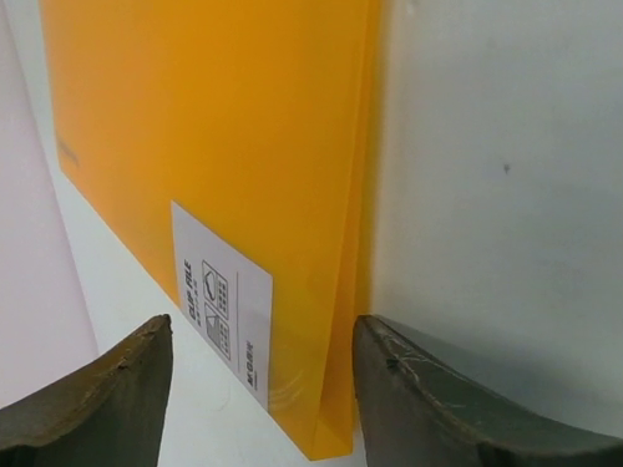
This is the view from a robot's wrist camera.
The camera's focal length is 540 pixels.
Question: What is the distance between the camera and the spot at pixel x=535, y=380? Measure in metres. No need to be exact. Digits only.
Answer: 0.11

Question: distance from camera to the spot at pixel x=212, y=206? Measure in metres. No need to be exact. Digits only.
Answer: 0.20

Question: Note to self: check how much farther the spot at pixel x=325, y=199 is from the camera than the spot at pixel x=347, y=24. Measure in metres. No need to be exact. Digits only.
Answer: 0.02

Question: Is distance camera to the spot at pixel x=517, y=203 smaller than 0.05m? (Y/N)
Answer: N

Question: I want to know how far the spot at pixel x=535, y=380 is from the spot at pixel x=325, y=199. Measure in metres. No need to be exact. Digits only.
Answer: 0.07

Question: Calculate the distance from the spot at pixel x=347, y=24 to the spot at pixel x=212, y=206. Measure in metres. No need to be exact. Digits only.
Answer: 0.09

